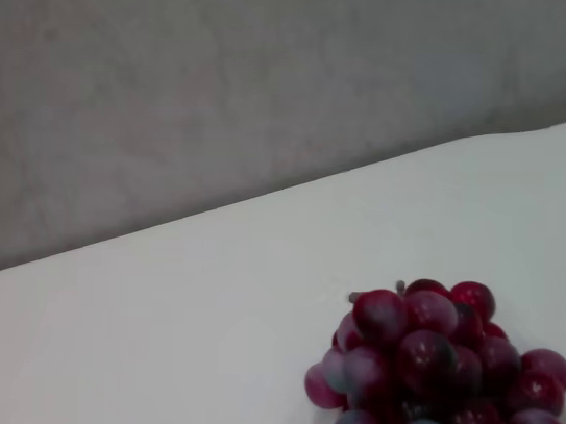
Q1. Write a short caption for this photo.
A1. A bunch of dark red grapes sits on a white surface in front of a gray background.

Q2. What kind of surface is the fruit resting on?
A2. A plain white surface

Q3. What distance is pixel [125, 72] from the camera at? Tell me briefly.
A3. 0.428 m or so.

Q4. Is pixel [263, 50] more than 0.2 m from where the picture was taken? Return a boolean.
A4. True

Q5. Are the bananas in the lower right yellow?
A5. No, those are dark red grapes.

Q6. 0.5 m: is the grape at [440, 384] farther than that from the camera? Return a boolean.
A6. False

